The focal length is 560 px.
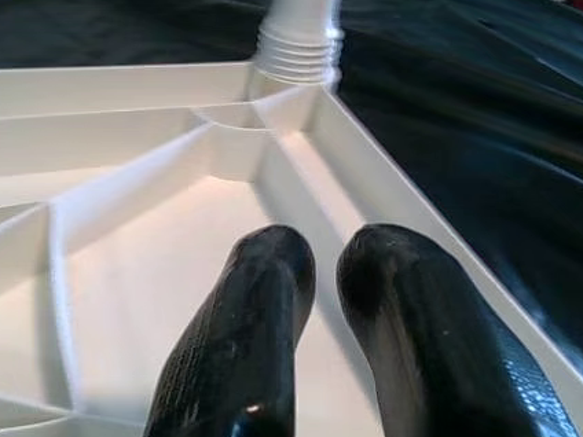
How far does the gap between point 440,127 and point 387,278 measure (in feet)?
1.13

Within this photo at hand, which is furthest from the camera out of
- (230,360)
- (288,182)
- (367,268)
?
(288,182)

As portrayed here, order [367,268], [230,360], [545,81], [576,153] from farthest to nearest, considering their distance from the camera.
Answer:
[545,81]
[576,153]
[367,268]
[230,360]

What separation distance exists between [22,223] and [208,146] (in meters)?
0.11

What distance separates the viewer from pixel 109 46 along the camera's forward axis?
1.402 feet

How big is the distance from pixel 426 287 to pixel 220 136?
9.26 inches

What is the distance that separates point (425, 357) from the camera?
65 mm

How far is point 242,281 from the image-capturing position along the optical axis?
0.256 feet

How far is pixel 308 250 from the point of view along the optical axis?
9.7 centimetres

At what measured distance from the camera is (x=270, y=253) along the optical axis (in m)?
0.09

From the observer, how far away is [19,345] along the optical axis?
19.2cm

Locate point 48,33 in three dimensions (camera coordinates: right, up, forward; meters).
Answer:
(-0.189, 0.144, 0.434)

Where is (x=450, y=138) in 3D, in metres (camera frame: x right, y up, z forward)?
(0.111, 0.056, 0.394)

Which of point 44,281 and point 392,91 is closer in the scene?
point 44,281

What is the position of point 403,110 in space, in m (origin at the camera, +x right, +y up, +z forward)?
(0.083, 0.080, 0.418)

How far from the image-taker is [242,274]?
81mm

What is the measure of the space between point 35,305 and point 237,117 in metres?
0.16

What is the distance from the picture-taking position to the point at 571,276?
295mm

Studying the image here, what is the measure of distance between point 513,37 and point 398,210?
42.0 cm

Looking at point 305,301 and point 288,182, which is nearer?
point 305,301

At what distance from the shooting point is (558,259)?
12.00 inches

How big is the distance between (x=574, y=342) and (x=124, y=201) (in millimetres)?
214

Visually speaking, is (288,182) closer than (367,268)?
No
